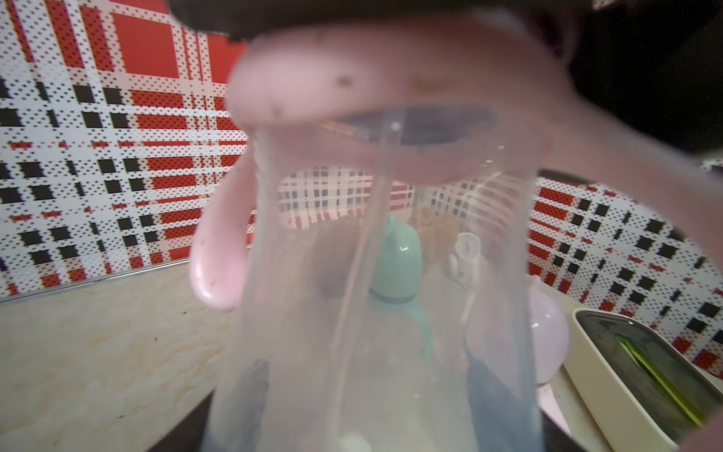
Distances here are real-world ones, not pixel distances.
The direct distance between the spot at pixel x=650, y=252 and the spot at pixel x=127, y=363 works out to 0.858 m.
The range from the camera to the spot at pixel x=101, y=391 is 0.280 m.
Measured point to point, the spot at pixel x=101, y=391 and the spot at pixel x=606, y=428 are 0.568 m apart.
The estimated depth of the spot at pixel x=127, y=363 from the camera is 0.310 m.
Going straight from the spot at pixel x=633, y=334 to the spot at pixel x=124, y=425 covers 0.621 m.
